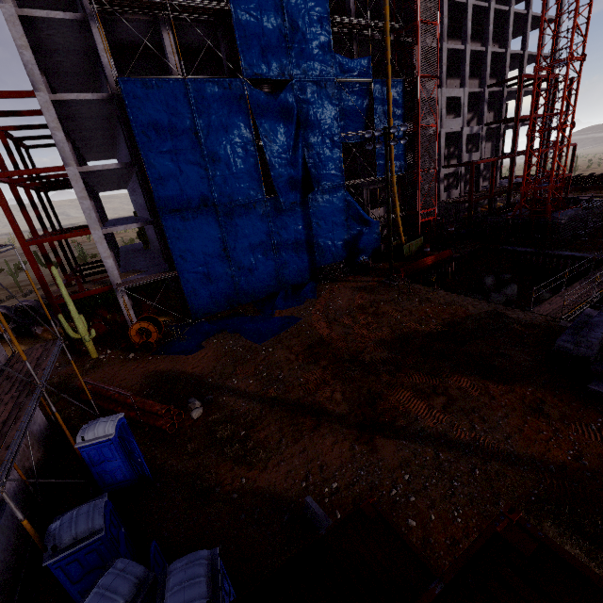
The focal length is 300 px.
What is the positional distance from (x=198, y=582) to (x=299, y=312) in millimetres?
17308

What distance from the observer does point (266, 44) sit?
838 inches

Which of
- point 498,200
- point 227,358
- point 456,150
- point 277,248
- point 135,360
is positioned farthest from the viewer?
point 498,200

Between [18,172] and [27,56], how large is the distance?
6.37 meters

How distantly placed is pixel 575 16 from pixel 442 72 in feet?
35.9

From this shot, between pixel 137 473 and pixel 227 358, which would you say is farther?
pixel 227 358

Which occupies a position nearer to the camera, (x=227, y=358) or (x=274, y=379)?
(x=274, y=379)

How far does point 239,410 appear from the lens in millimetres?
13273

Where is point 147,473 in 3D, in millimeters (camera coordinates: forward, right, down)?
(10367, -5297, 5913)

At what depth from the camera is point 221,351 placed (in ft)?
60.4

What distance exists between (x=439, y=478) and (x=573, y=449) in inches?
169

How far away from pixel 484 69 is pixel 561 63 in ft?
37.1

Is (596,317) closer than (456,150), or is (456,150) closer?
(596,317)

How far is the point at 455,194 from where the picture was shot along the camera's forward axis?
3847 cm

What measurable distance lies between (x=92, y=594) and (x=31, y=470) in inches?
293

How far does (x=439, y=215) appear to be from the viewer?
115 ft

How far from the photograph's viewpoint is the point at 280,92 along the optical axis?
22.6 metres

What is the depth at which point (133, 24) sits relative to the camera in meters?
19.2

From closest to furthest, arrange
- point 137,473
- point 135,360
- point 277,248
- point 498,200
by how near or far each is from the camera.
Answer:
point 137,473 < point 135,360 < point 277,248 < point 498,200

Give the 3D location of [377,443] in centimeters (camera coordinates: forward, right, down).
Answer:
(1064, 268, 500)

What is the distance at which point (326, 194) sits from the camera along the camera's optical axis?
26766mm

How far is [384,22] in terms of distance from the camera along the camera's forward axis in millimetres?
25062

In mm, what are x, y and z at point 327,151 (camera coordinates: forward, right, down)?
(25750, 2213, -12835)
